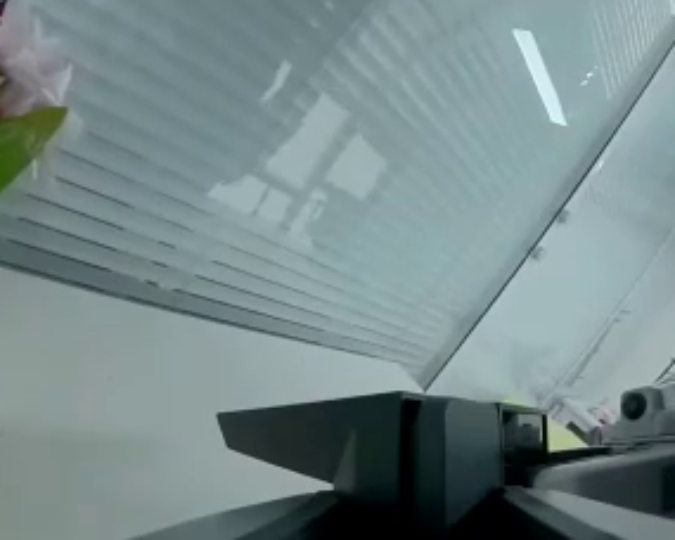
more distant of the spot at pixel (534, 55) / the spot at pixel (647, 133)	the spot at pixel (647, 133)
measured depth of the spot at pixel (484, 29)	38.8cm
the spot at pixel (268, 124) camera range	35.8cm
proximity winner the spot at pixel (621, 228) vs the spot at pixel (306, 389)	the spot at pixel (306, 389)
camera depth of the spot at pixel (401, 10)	34.4cm
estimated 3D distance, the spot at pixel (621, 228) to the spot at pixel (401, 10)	93.9cm
